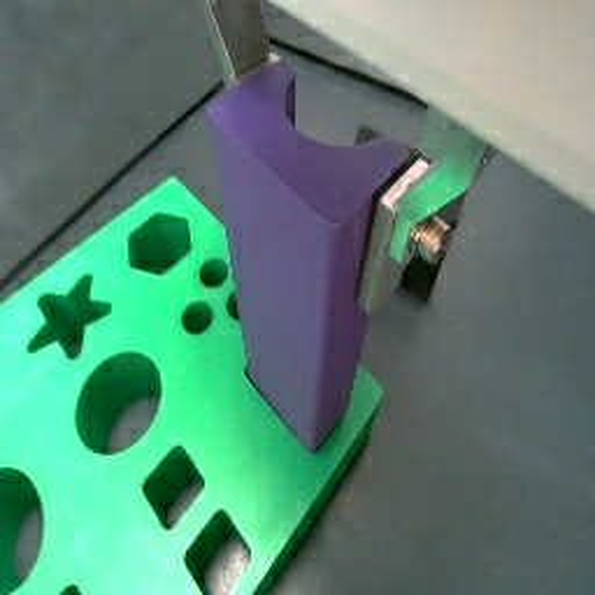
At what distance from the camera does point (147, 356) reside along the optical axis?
0.241m

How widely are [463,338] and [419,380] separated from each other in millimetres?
53

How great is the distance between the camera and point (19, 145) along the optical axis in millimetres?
335

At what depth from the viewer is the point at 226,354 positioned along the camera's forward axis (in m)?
0.241

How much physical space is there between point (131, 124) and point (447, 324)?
0.363 meters

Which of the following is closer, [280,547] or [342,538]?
[280,547]

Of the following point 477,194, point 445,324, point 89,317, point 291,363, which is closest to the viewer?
point 291,363

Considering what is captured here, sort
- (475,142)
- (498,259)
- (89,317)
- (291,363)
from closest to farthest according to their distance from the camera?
(475,142)
(291,363)
(89,317)
(498,259)

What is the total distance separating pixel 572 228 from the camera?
14.50 inches

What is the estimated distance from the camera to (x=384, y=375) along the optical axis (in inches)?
11.46

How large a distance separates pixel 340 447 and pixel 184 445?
91mm

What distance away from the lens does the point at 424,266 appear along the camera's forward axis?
1.000 ft

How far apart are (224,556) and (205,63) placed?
426 mm

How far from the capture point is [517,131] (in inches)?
2.49

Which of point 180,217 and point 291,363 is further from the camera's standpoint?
point 180,217

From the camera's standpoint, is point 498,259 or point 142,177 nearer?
point 498,259

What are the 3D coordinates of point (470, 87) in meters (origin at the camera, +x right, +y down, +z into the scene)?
(0.032, -0.029, 0.065)

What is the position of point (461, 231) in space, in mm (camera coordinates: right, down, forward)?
(172, -52, 365)

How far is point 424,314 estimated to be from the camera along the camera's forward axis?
31.8 cm

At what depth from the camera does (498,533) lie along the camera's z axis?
238 mm

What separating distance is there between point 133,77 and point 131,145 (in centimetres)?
5.9

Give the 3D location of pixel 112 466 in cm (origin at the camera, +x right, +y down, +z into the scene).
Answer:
(-10.2, 7.2, 20.7)

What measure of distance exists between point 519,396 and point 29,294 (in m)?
0.376
